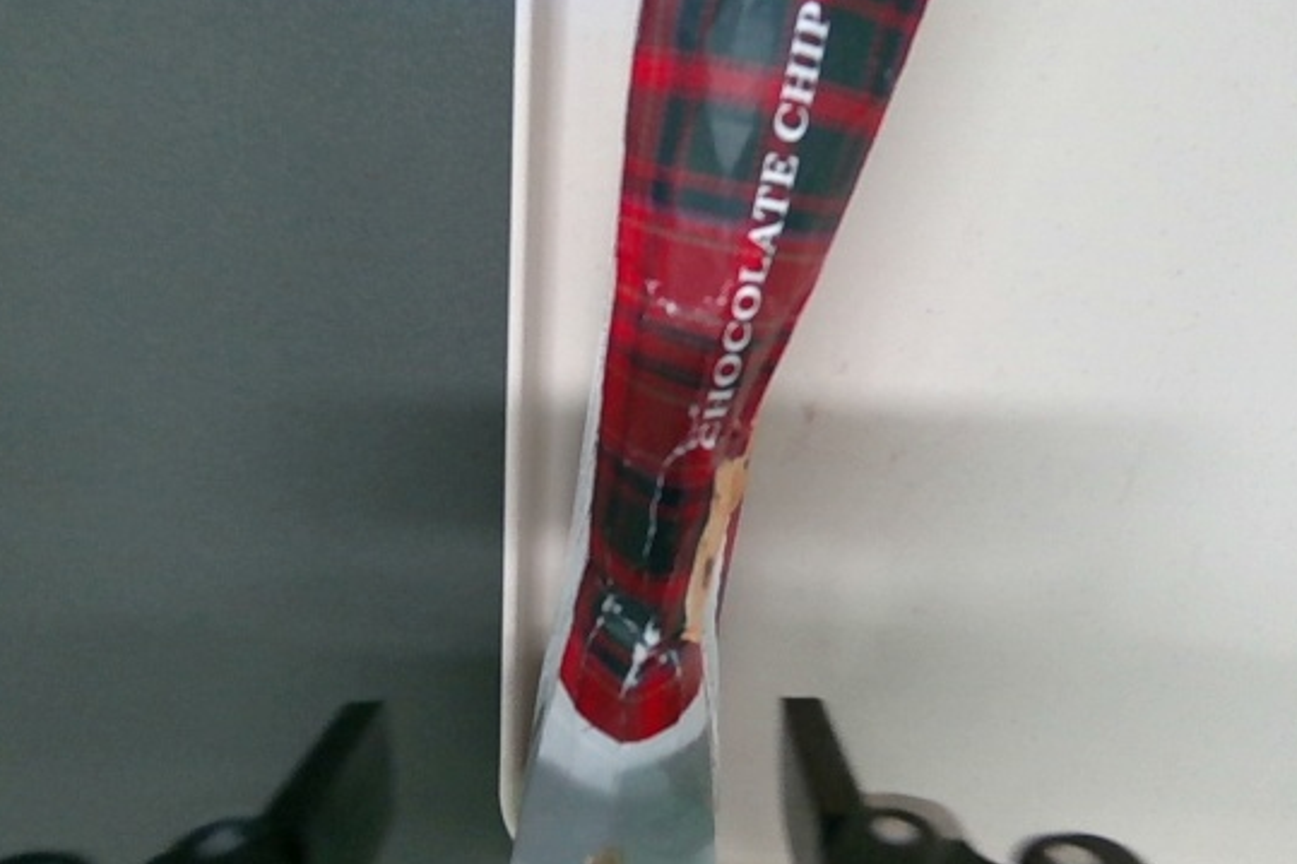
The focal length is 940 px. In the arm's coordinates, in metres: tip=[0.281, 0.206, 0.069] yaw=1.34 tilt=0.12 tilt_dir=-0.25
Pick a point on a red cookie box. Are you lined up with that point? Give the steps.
Red cookie box: at (749, 265)
Spot straight below the gripper: (575, 723)
Gap right in the picture ~ 0.026 m
Gap up in the picture ~ 0.083 m
Picture right, in the arm's axes = (cos(yaw), sin(yaw)) = (cos(1.34), sin(1.34)) = (0.229, 0.973)
Picture up, in the arm's axes = (-sin(yaw), cos(yaw)) = (-0.973, 0.229)
Move = gap right * picture right + gap up * picture up = 0.026 * (0.229, 0.973) + 0.083 * (-0.973, 0.229) = (-0.075, 0.044) m
New position = tip + move = (0.281, 0.206) + (-0.075, 0.044) = (0.206, 0.250) m
Length of the move = sqrt((-0.075)**2 + 0.044**2) = 0.087 m
Lined up (within 0.02 m)? 0.087 >= 0.02, so no
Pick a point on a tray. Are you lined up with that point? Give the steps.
Tray: at (1120, 314)
Spot straight below the gripper: (575, 723)
Gap right in the picture ~ 0.121 m
Gap up in the picture ~ 0.059 m
Picture right, in the arm's axes = (cos(yaw), sin(yaw)) = (cos(1.34), sin(1.34)) = (0.229, 0.973)
Picture up, in the arm's axes = (-sin(yaw), cos(yaw)) = (-0.973, 0.229)
Move = gap right * picture right + gap up * picture up = 0.121 * (0.229, 0.973) + 0.059 * (-0.973, 0.229) = (-0.030, 0.131) m
New position = tip + move = (0.281, 0.206) + (-0.030, 0.131) = (0.251, 0.337) m
Length of the move = sqrt((-0.030)**2 + 0.131**2) = 0.134 m
Lined up (within 0.02 m)? 0.134 >= 0.02, so no
